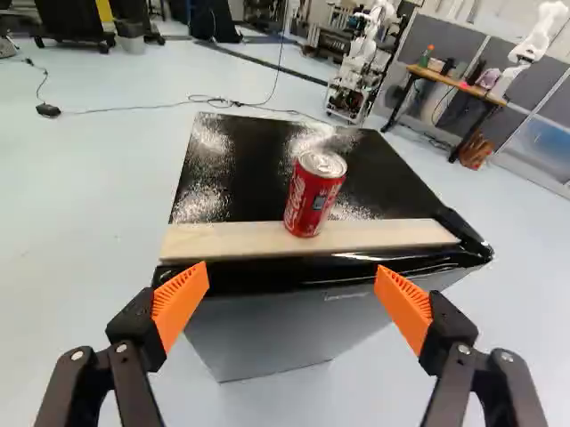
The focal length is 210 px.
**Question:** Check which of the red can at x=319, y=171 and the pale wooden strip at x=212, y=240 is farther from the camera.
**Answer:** That's the pale wooden strip.

